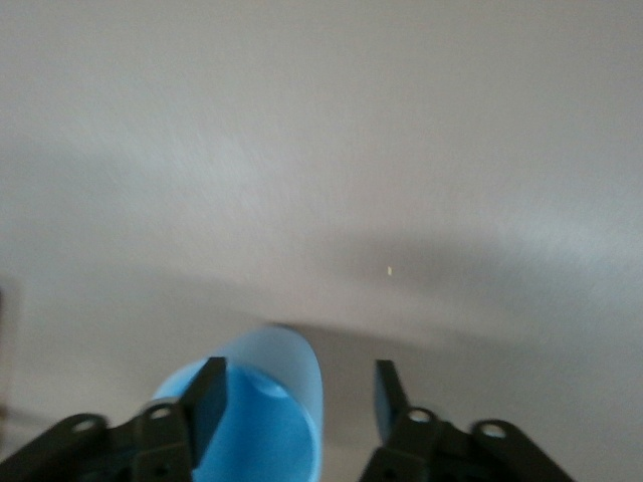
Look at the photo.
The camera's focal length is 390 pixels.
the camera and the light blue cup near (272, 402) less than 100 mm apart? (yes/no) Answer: No
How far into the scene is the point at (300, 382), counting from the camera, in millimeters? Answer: 194 mm
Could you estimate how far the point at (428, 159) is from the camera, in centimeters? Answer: 25.4 cm
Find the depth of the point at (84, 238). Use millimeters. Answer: 271 mm
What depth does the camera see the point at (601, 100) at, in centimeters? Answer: 24.5 cm
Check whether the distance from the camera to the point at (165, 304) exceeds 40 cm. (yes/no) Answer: No
